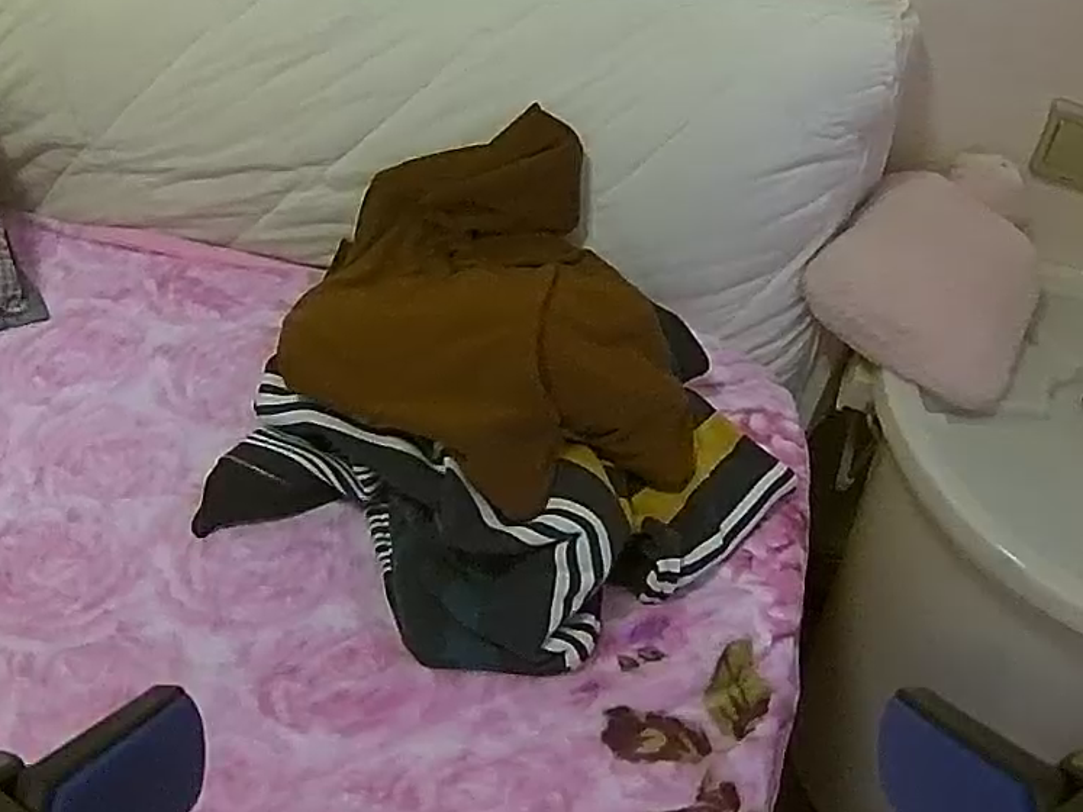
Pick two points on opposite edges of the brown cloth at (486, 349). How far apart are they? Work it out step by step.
True size ≈ 21.3 cm
Opposite edges: (339, 413), (631, 287)
Apparent size = √((631 - 339)² + (413 - 287)²) = 318 px
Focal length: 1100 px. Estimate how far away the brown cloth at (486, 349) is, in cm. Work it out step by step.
Distance = focal length × true size / apparent size = 1100 × 21.3 / 318 = 73.7 cm
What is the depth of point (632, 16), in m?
0.79
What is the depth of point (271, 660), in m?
0.64
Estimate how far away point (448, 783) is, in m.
0.58
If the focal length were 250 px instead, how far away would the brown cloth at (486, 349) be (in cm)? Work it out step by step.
Distance = focal length × true size / apparent size = 250 × 21.3 / 318 = 16.7 cm
